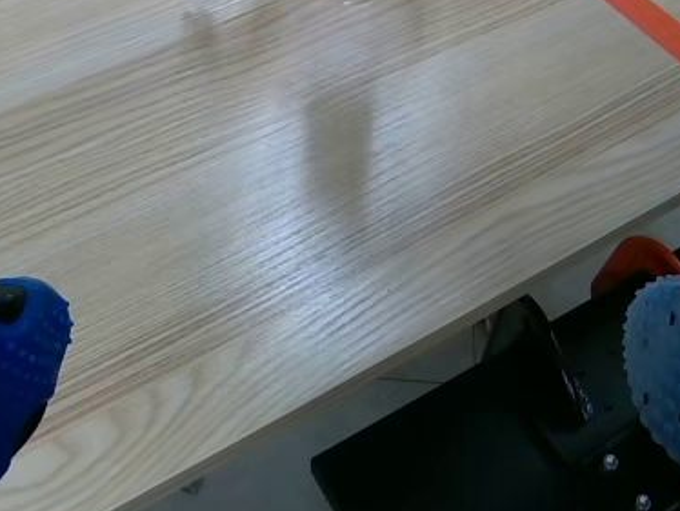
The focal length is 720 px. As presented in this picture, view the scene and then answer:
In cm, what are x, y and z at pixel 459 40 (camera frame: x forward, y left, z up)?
(36.5, -5.9, 10.7)

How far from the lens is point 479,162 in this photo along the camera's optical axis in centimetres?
32.5

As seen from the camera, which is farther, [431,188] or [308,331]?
[431,188]

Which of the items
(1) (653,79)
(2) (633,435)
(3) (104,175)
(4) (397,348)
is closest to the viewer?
(4) (397,348)

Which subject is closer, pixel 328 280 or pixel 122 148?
pixel 328 280

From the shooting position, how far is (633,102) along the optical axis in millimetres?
345

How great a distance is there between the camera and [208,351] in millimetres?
274

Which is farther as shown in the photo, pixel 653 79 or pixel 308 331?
pixel 653 79

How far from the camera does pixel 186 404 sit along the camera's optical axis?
262mm

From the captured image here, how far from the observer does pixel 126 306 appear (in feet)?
0.927

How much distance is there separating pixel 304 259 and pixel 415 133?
0.084m

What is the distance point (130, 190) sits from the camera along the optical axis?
0.313 metres

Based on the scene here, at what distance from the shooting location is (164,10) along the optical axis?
375 mm

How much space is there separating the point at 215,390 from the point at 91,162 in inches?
4.98

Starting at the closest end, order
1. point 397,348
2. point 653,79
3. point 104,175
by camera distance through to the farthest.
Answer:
point 397,348 → point 104,175 → point 653,79

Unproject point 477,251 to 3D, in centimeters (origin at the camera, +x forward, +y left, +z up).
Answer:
(30.0, -5.6, 0.1)

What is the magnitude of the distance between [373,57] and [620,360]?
0.293 m

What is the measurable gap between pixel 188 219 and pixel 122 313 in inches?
1.99

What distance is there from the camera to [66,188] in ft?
1.025

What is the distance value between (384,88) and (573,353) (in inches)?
10.70

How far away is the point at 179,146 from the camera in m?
0.326

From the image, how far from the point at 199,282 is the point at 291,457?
2.404 ft

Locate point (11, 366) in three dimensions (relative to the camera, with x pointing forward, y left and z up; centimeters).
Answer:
(9.7, 4.6, -1.6)
